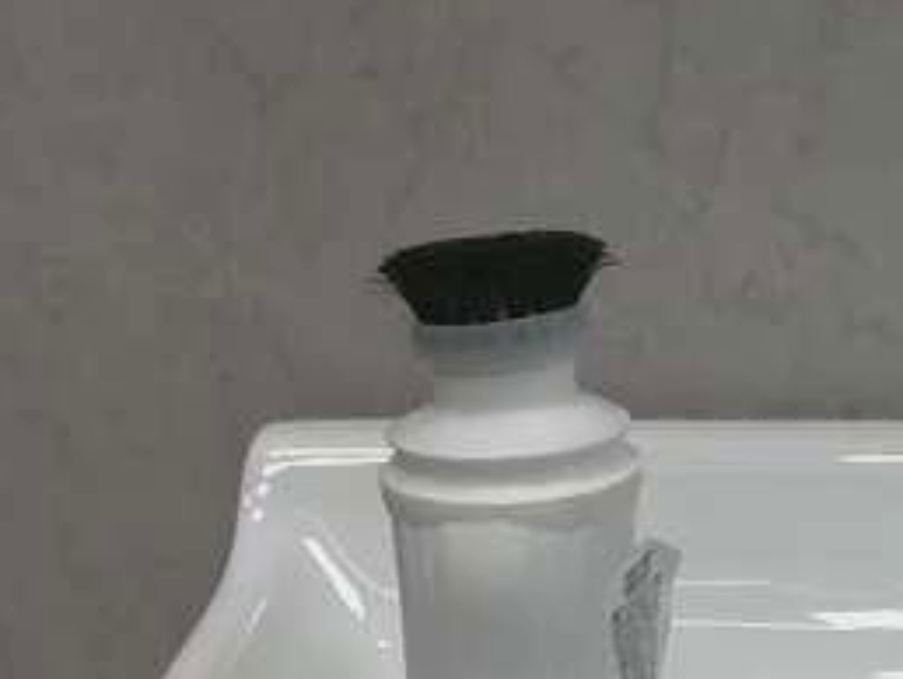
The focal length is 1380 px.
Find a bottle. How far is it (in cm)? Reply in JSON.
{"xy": [516, 624], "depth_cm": 19.6}
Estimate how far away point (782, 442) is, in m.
0.384
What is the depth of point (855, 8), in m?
0.369
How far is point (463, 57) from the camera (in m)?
0.383
